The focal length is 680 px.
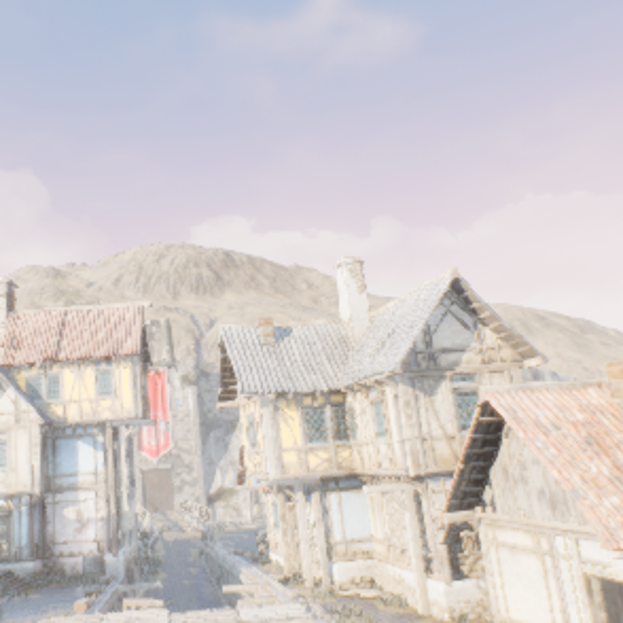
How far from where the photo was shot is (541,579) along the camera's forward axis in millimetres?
16355

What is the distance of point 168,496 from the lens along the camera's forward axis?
64407mm

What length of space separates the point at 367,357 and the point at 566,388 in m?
8.55

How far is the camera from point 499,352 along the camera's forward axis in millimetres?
22984

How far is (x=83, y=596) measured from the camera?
84.7 feet

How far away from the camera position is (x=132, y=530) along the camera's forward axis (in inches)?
1295

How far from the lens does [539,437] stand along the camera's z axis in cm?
1510

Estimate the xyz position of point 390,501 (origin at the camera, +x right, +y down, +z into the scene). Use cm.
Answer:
(242, 641, 2390)

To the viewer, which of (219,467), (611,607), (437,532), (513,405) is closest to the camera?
(513,405)

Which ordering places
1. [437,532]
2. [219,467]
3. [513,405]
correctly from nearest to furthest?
[513,405], [437,532], [219,467]

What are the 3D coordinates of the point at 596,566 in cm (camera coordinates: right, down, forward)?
(535, 500, 1471)

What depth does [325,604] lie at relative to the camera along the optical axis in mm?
22943

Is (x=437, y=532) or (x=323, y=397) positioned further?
(x=323, y=397)

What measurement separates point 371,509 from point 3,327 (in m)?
20.2

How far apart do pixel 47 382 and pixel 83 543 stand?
7595 millimetres

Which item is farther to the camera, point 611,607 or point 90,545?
point 90,545

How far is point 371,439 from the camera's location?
77.3ft

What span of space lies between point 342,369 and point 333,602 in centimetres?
804

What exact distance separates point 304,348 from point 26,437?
1376 centimetres

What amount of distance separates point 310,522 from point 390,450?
6.86 meters

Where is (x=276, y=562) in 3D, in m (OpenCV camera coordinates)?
(-1.79, 11.18, 30.61)

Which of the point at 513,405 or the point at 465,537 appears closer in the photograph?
the point at 513,405

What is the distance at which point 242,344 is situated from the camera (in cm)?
2647
